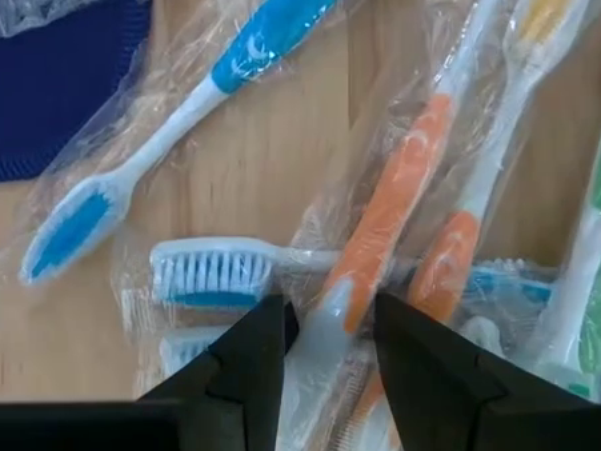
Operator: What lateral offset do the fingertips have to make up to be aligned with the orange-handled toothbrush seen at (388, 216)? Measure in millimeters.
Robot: right by 14 millimeters
